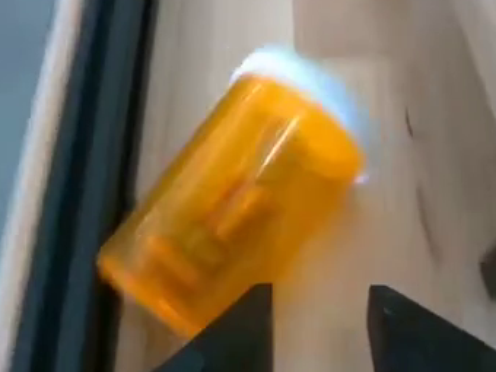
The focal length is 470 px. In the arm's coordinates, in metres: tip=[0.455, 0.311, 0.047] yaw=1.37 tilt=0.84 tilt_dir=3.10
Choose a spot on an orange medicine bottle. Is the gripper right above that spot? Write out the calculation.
Orange medicine bottle: pixel (267, 167)
Spot straight below the gripper: (332, 330)
Gap right in the image ~ -0.010 m
Gap up in the image ~ 0.027 m
Image right, in the arm's axes = (cos(yaw), sin(yaw)) = (cos(1.37), sin(1.37)) = (0.199, 0.980)
Image up, in the arm's axes = (-sin(yaw), cos(yaw)) = (-0.980, 0.199)
Move = gap right * image right + gap up * image up = -0.010 * (0.199, 0.980) + 0.027 * (-0.980, 0.199) = (-0.028, -0.004) m
Goal = tip + move = (0.455, 0.311) + (-0.028, -0.004) = (0.427, 0.307) m
Length of the move = sqrt((-0.028)**2 + (-0.004)**2) = 0.028 m
Lined up (within 0.02 m)? 0.028 >= 0.02, so no
